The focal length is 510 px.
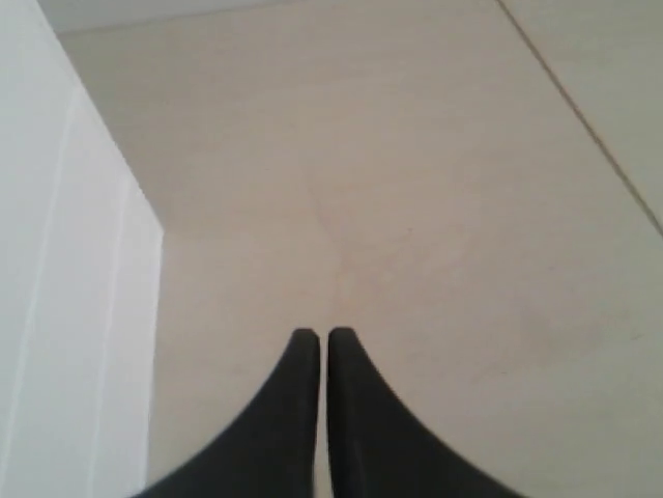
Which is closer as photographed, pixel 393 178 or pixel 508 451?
pixel 508 451

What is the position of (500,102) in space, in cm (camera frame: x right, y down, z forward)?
(15.4, -11.2, 46.2)

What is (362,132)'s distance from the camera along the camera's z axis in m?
0.440

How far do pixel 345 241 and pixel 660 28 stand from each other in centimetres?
41.3

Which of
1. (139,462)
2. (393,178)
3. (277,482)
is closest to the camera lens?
(277,482)

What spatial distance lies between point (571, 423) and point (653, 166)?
236mm

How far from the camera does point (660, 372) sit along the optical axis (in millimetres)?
339

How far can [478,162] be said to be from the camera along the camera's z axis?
0.425m

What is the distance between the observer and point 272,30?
1.654ft

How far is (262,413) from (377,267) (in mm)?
297

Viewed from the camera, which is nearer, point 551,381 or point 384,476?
point 384,476

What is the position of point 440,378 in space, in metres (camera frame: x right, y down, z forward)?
(0.072, 0.098, 0.332)

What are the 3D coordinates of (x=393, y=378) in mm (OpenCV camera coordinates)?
(41, 98, 331)

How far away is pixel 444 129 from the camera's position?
44.4cm

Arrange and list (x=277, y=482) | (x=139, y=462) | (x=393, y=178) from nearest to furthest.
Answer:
(x=277, y=482)
(x=139, y=462)
(x=393, y=178)

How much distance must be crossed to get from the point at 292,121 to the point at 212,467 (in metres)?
0.399

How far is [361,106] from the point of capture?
1.493 feet

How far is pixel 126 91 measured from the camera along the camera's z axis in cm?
45.5

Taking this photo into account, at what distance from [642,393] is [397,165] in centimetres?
23.3

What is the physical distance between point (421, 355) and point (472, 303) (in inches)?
2.15

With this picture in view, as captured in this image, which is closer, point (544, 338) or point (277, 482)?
point (277, 482)

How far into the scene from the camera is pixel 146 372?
12.74 inches

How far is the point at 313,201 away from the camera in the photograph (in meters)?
0.402
